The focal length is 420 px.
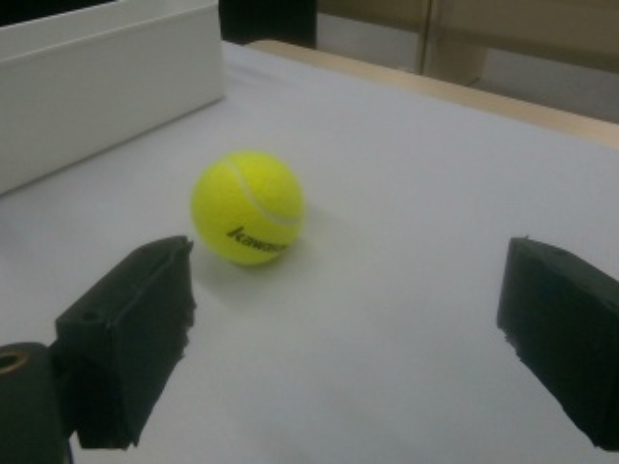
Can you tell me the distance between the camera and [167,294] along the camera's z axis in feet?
0.265

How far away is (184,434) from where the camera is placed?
0.620 feet

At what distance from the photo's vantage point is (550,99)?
1.908 metres

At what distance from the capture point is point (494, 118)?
398 mm

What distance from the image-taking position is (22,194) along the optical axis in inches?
13.11

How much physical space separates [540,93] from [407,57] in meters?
0.763

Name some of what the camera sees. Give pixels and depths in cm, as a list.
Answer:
- ball (248, 205): 22.4 cm
- bin (64, 87): 32.8 cm

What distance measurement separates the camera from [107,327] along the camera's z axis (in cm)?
6.2

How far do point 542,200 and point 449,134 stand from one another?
0.109m

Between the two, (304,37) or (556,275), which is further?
(304,37)

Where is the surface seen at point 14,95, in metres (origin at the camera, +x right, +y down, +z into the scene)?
(-0.216, -0.100, 0.305)

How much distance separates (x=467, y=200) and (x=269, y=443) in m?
0.215

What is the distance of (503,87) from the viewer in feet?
6.611

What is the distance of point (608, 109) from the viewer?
180.6 cm

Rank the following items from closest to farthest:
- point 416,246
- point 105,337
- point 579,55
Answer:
point 105,337 < point 416,246 < point 579,55

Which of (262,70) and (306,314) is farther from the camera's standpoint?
(262,70)

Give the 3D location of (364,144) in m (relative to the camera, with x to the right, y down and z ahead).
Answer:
(0.049, -0.078, 0.372)
